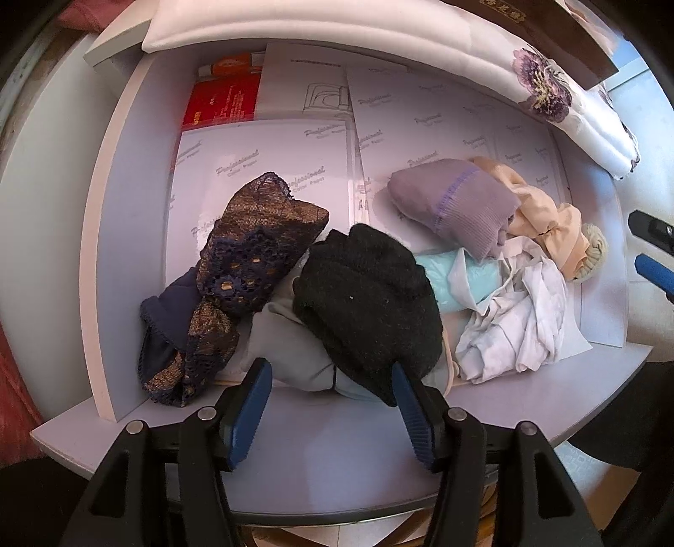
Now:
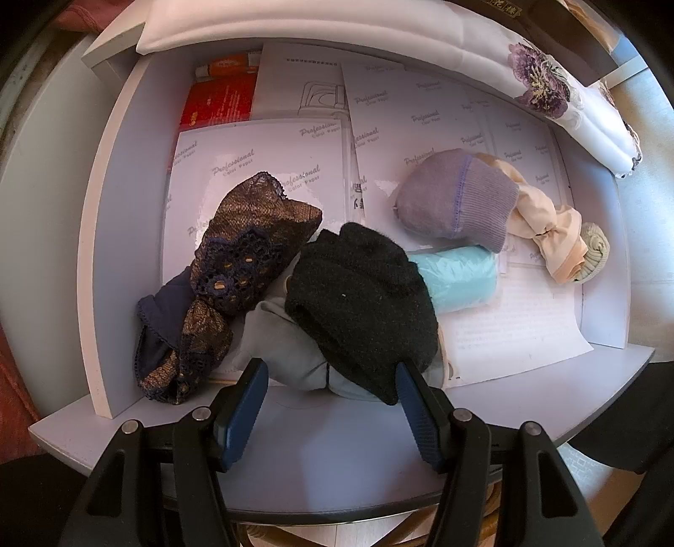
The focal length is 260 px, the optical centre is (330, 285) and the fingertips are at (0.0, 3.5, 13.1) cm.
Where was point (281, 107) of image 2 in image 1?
[285, 108]
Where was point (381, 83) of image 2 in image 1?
[385, 85]
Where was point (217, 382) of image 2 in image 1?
[222, 383]
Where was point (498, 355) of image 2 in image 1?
[501, 354]
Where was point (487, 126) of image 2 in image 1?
[488, 128]
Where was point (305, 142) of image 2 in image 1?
[309, 142]
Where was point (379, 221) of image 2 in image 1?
[384, 222]
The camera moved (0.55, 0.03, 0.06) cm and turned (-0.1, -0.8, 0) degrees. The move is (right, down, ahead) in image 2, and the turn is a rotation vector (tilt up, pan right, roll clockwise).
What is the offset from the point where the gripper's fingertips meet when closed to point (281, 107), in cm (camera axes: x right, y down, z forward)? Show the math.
In image 1: (285, 108)
Lens distortion: too large to triangulate
Depth ~ 15.8 cm
Right of the camera ~ -3.6 cm
Down from the camera ~ -13.3 cm
From the fingertips = (right, down, depth) - fingertips = (-3.6, -13.3, 15.8) - (0.0, 3.5, 13.1) = (-3.6, -16.8, 2.7) cm
Between the fingers? no
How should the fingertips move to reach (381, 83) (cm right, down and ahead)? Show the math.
In image 1: (385, 85)
Lens distortion: too large to triangulate
Depth ~ 16.3 cm
Right of the camera ~ 4.3 cm
Down from the camera ~ -16.8 cm
From the fingertips = (right, down, depth) - fingertips = (4.3, -16.8, 16.3) - (0.0, 3.5, 13.1) = (4.3, -20.3, 3.2) cm
Between the fingers? no
